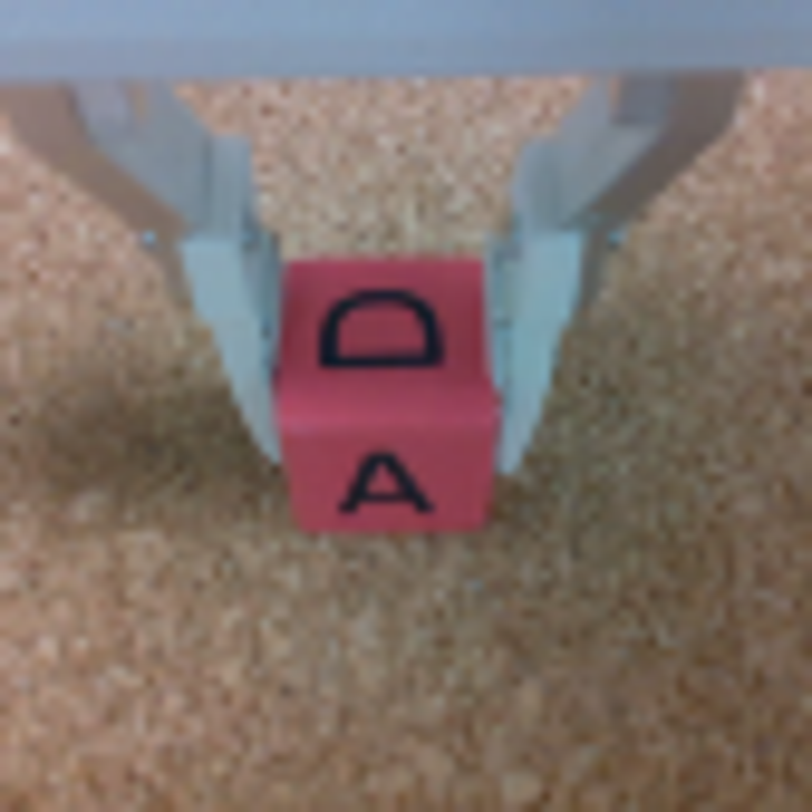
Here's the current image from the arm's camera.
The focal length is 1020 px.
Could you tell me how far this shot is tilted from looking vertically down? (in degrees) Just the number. 33
